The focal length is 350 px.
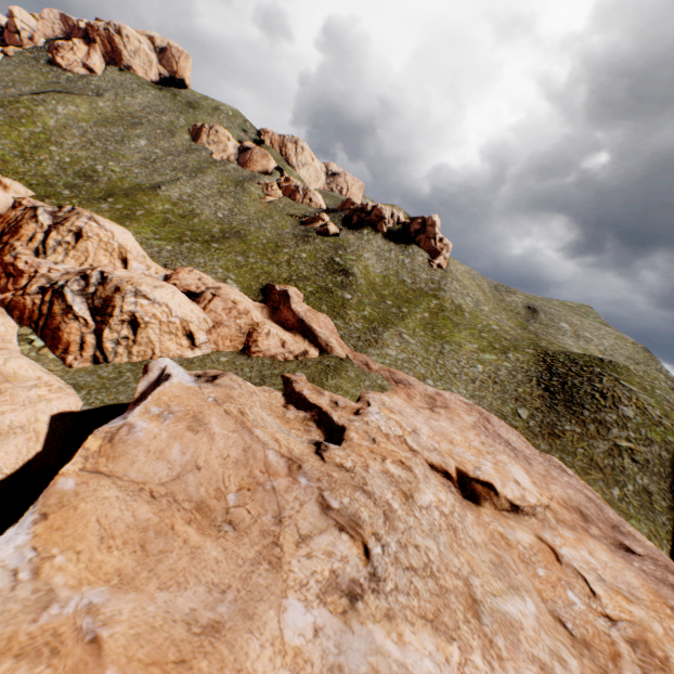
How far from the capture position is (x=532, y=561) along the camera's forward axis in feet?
65.3

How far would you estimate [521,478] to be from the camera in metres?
25.8

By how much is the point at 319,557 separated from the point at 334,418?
1078 cm

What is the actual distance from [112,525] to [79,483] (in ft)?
7.07

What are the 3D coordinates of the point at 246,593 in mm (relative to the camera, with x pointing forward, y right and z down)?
(12087, -3165, 8969)

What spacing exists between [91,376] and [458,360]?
38440mm

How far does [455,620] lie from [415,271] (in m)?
57.2

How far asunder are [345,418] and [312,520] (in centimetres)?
971

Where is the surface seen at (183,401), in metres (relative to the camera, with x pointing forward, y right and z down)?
(19.80, -8.79, 3.69)

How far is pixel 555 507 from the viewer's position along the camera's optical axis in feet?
81.3

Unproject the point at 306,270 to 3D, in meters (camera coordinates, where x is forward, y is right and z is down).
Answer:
(56.08, -4.98, -10.80)

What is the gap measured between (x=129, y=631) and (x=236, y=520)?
5.57 m

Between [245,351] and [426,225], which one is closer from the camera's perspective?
[245,351]

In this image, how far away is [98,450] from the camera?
1598cm

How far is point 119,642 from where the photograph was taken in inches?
373

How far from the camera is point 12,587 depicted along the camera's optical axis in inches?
404

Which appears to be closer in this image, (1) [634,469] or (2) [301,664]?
(2) [301,664]

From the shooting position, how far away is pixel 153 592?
11366 millimetres

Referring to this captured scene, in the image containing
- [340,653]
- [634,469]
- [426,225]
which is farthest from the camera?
[426,225]

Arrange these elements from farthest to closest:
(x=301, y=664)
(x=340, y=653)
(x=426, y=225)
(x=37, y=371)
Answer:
(x=426, y=225)
(x=37, y=371)
(x=340, y=653)
(x=301, y=664)

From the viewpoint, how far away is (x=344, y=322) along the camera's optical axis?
44797 mm

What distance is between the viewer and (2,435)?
20071mm

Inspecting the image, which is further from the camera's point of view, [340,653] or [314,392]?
[314,392]
